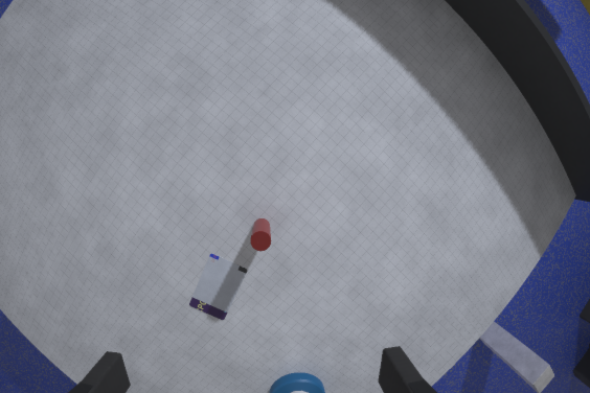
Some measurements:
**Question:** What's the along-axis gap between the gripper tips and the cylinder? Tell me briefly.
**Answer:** 21.2cm along the approach axis.

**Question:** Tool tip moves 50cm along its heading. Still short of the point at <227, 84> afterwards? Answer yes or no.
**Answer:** no

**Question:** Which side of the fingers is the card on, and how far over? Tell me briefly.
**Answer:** It's 6.1cm to the left.

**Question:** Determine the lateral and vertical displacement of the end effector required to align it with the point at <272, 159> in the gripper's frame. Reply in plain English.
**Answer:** Needs 1.2cm to the right and 9.3cm up to point at the point at <272, 159>.

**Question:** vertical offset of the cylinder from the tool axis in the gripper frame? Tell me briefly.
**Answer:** Should be 1.1cm up.

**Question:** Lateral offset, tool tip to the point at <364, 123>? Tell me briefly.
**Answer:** About 13.1cm to the right.

